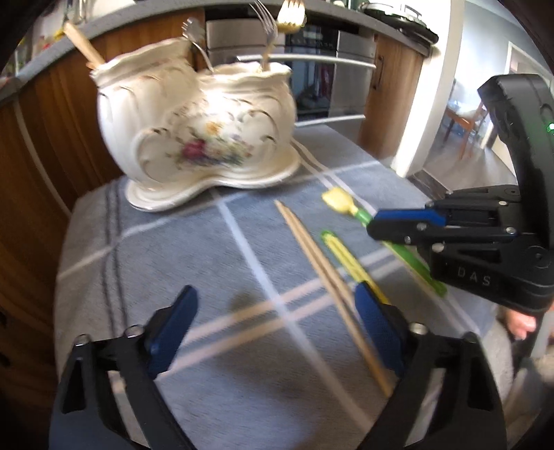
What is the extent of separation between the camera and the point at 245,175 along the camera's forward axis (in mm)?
188

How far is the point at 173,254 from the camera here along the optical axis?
16.4cm

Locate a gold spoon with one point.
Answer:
[293, 13]

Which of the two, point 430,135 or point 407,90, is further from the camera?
point 430,135

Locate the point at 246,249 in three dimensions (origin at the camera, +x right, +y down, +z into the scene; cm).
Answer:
(-2.5, 1.7, 17.1)

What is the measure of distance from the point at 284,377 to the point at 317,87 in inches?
27.47

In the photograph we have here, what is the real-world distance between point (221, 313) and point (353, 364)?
0.096m

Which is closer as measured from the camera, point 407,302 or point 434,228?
point 434,228

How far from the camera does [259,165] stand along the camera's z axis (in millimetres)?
179

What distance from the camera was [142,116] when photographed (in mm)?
110

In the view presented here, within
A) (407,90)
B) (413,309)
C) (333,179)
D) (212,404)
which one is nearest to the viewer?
(212,404)

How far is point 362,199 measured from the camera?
213 millimetres

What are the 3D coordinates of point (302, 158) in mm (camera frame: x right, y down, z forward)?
(31, -88, 257)

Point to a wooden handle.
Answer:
[82, 45]

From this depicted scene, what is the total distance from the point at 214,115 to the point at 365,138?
0.893 metres

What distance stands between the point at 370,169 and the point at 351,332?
0.204 metres

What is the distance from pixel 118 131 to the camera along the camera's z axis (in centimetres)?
11.0

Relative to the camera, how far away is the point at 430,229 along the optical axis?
0.349 ft

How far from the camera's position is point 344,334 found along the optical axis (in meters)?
0.127
